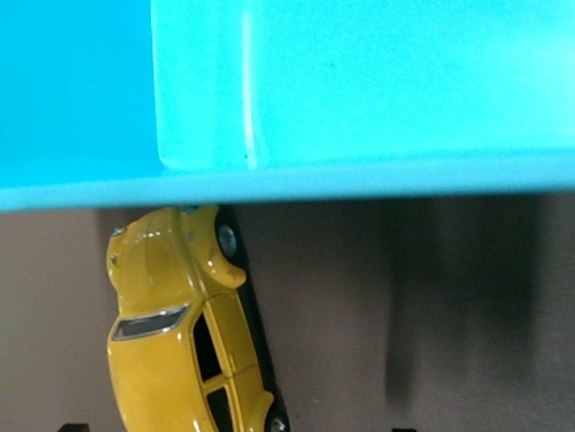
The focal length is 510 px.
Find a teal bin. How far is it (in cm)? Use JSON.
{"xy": [66, 75], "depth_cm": 15.7}
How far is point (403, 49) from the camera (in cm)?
15.3
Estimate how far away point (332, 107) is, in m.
0.16
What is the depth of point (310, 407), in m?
0.18
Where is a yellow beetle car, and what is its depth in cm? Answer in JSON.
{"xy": [200, 406], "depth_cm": 15.8}
